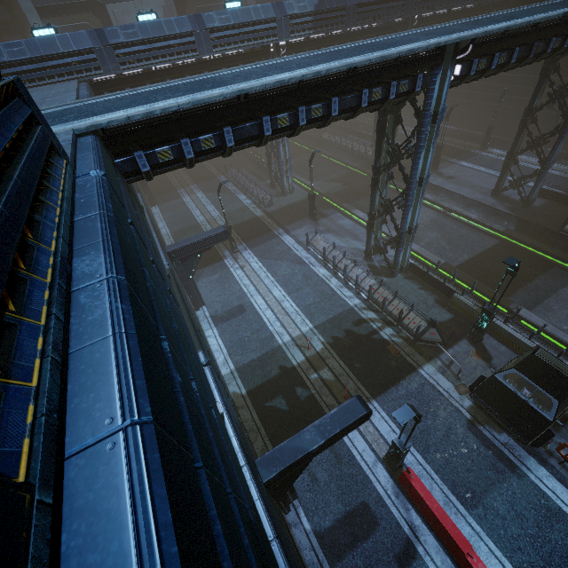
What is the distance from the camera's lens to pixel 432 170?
29281 millimetres

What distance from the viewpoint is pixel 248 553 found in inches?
102

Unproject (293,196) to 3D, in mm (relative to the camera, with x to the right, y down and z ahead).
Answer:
(945, -8864, 28797)

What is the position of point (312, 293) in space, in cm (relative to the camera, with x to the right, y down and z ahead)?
(190, 61, 1869)

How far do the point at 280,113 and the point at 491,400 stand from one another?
13.1 m

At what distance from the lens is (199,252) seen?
16.6 m

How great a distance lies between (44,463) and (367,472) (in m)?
12.7

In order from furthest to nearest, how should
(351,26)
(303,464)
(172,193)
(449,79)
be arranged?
1. (172,193)
2. (351,26)
3. (449,79)
4. (303,464)

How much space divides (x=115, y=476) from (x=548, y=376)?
47.6 ft

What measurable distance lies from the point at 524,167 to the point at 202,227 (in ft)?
103

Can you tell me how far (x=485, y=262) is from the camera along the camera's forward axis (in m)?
20.4

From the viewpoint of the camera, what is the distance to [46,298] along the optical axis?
204cm

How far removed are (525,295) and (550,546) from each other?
44.0 feet

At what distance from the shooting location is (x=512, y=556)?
916cm

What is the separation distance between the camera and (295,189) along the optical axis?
29.9 m

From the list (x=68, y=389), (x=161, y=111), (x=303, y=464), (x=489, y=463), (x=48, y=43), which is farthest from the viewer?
(x=48, y=43)

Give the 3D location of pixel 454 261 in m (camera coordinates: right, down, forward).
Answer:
(12.55, -1.66, 20.86)

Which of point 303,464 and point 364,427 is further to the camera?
point 364,427

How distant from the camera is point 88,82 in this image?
60.0 feet

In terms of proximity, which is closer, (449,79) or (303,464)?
(303,464)

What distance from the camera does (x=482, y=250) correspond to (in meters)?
21.3

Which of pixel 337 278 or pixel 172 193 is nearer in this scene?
pixel 337 278

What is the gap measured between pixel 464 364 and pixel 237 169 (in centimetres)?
3198
